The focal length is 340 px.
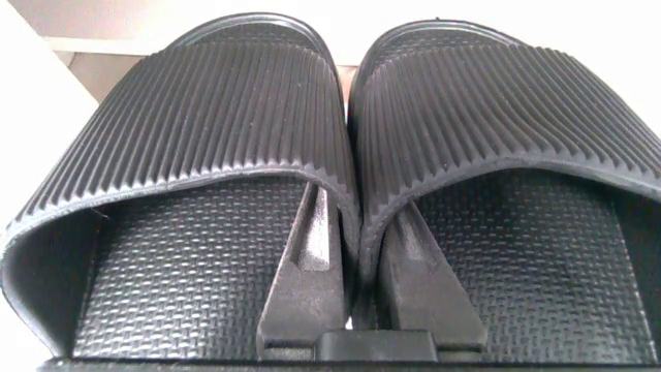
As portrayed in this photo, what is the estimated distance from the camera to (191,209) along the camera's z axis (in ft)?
0.433

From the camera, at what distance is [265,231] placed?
0.132m

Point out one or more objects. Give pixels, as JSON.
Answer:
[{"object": "black slippers", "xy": [207, 123]}]
